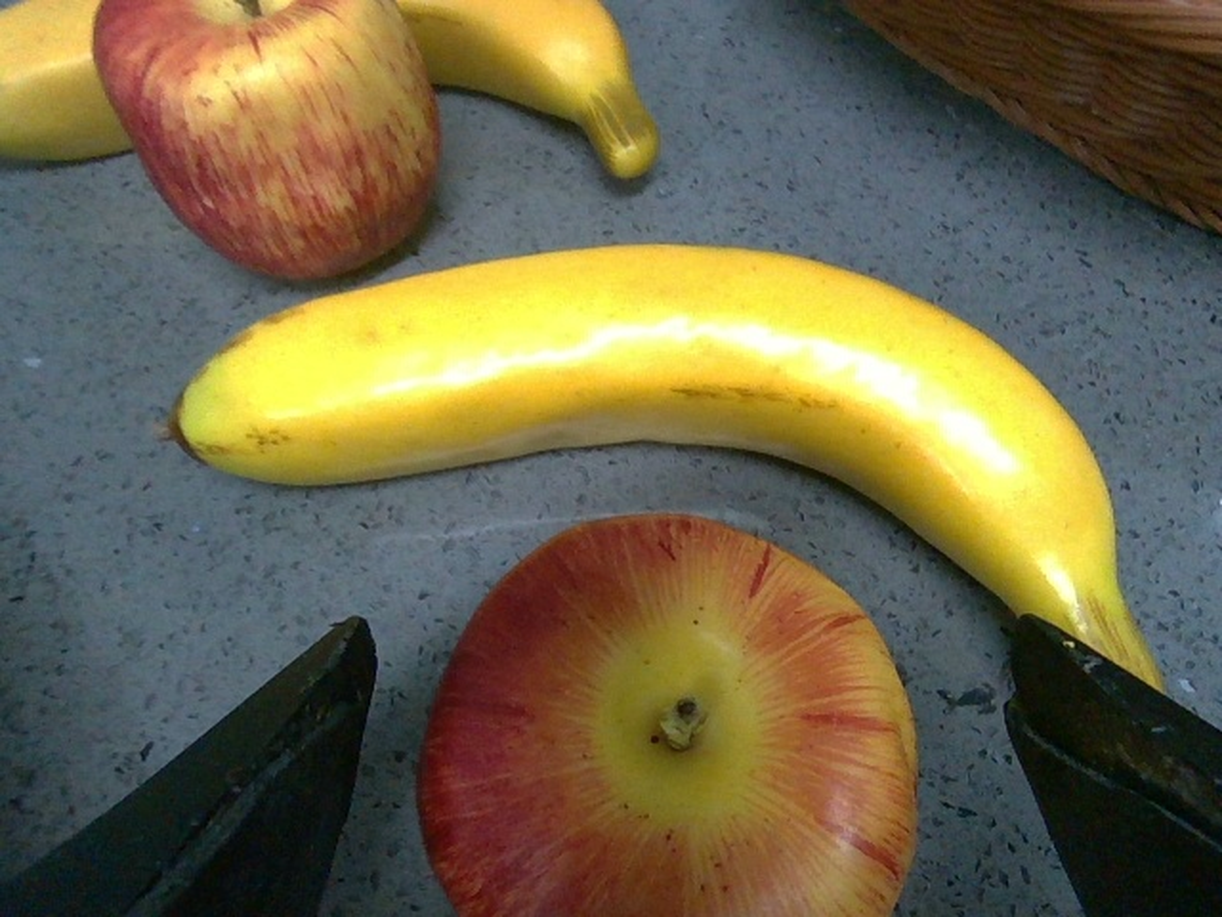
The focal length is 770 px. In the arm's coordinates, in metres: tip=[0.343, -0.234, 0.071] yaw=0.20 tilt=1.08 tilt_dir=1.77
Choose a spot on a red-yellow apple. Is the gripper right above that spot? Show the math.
Red-yellow apple: pixel (667, 725)
Spot straight below the gripper: (677, 630)
Gap right in the image ≈ -0.002 m
Gap up in the image ≈ -0.013 m
Image right, in the arm's axes = (cos(yaw), sin(yaw)) = (cos(0.20), sin(0.20)) = (0.980, 0.199)
Image up, in the arm's axes = (-sin(yaw), cos(yaw)) = (-0.199, 0.980)
Move = gap right × image right + gap up × image up = -0.002 × (0.980, 0.199) + (-0.013) × (-0.199, 0.980) = (0.001, -0.013) m
Goal = tip + move = (0.343, -0.234) + (0.001, -0.013) = (0.344, -0.247) m
Length of the move = √(0.001² + (-0.013)²) = 0.013 m
Lined up (within 0.02 m)? 0.013 < 0.02, so yes
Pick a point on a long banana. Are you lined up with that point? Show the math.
Long banana: pixel (652, 365)
Spot straight below the gripper: (677, 630)
Gap right in the image ≈ -0.001 m
Gap up in the image ≈ 0.058 m
Image right, in the arm's axes = (cos(yaw), sin(yaw)) = (cos(0.20), sin(0.20)) = (0.980, 0.199)
Image up, in the arm's axes = (-sin(yaw), cos(yaw)) = (-0.199, 0.980)
Move = gap right × image right + gap up × image up = -0.001 × (0.980, 0.199) + 0.058 × (-0.199, 0.980) = (-0.013, 0.057) m
Goal = tip + move = (0.343, -0.234) + (-0.013, 0.057) = (0.330, -0.177) m
Length of the move = √((-0.013)² + 0.057²) = 0.058 m
Lined up (within 0.02 m)? 0.058 ≥ 0.02, so no
